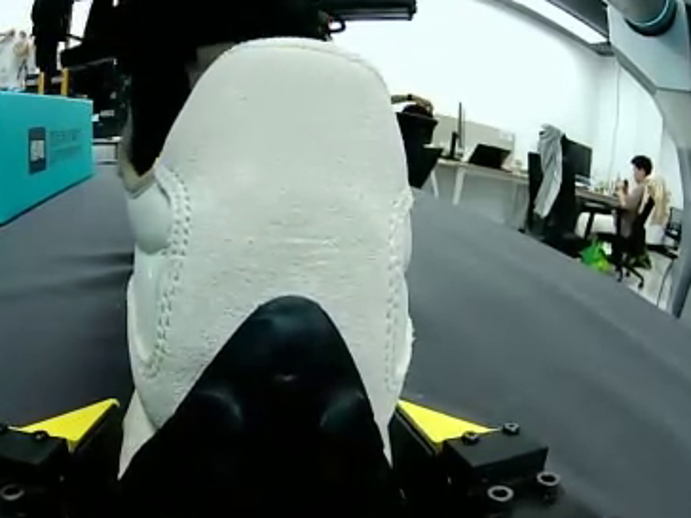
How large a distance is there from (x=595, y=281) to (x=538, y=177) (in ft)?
8.583

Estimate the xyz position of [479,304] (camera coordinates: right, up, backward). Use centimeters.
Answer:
(9.7, -3.2, -27.7)

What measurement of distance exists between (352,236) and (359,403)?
34 mm

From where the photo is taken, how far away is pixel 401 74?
10.549 feet

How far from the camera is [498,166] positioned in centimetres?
333.8

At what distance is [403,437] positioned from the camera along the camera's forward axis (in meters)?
0.100

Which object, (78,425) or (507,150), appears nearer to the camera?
(78,425)

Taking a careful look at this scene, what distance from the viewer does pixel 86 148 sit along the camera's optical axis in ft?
1.801

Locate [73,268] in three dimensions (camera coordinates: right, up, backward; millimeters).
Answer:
(-187, -7, -232)

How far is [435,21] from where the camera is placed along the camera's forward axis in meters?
3.130

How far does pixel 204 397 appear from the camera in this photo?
69 millimetres

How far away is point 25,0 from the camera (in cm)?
199.8

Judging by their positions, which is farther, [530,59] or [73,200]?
[530,59]

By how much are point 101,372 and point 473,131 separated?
3.753 metres

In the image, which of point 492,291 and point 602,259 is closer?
point 492,291

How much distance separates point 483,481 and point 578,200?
3.354 metres

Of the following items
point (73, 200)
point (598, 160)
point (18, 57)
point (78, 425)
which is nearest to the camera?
point (78, 425)

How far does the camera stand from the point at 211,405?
6.9 cm

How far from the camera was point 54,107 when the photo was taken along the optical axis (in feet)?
1.299

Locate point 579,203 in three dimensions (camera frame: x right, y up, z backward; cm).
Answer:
(187.1, 41.1, -275.1)

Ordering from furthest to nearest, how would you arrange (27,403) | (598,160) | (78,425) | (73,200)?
(598,160)
(73,200)
(27,403)
(78,425)

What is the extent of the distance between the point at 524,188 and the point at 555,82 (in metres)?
1.387

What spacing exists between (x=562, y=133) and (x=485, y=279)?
8.528 ft
